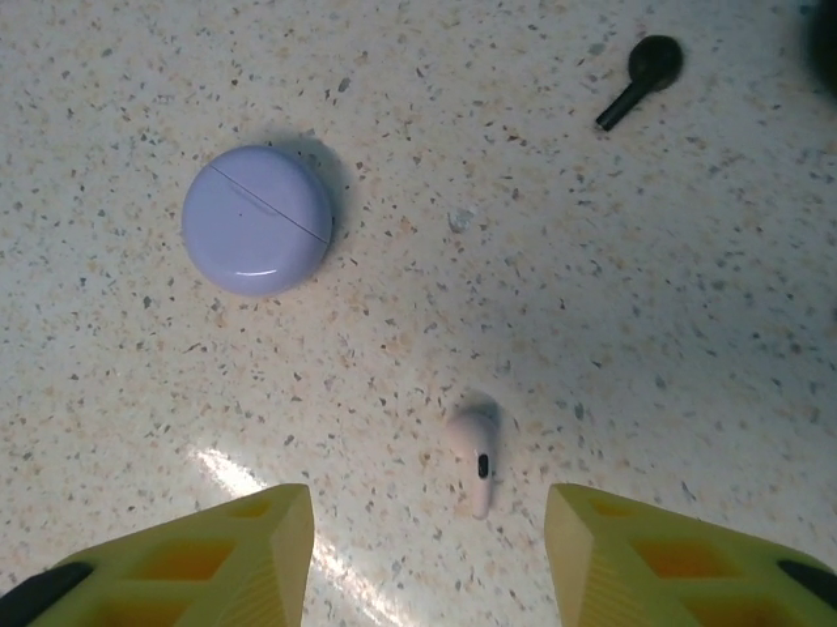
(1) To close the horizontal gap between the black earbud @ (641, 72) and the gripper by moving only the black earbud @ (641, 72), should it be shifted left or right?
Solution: left
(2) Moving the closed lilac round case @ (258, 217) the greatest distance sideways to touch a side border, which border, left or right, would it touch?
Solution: right
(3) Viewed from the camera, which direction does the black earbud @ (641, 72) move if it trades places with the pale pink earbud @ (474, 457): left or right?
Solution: left
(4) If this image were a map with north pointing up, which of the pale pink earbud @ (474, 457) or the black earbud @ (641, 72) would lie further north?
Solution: the black earbud
